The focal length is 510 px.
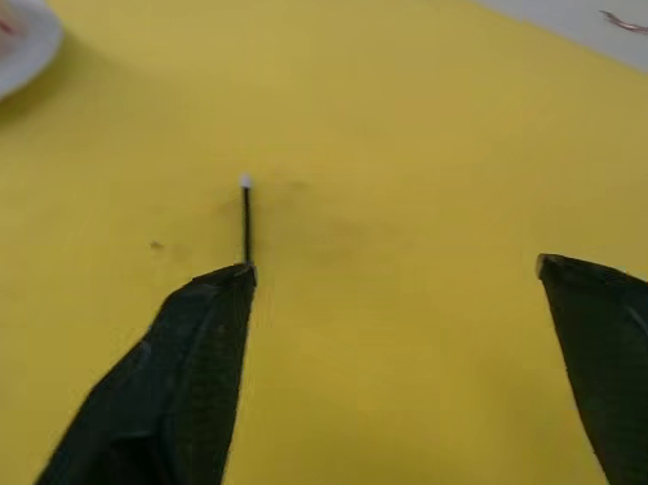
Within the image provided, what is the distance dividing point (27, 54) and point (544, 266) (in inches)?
8.64

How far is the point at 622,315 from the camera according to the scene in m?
0.07

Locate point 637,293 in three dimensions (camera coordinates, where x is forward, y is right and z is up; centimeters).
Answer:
(7.2, 4.7, -0.8)

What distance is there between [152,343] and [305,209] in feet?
0.43

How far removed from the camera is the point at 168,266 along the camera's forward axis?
17.9cm

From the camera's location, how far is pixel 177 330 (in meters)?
0.07

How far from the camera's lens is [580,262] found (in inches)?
3.50

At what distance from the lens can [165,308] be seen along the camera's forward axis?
0.08 meters

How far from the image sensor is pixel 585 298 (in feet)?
0.27

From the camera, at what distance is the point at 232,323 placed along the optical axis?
0.09 m

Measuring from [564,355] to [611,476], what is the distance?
0.90 inches

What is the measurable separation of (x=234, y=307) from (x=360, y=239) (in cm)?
10.3

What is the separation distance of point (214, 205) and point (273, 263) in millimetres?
36

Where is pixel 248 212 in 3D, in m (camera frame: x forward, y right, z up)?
(0.192, -0.028, 0.012)

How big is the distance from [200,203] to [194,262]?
0.093 ft

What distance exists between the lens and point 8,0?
223 mm

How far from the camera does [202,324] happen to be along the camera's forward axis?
7.4 centimetres

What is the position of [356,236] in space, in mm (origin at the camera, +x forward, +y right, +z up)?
(189, 13, 2)
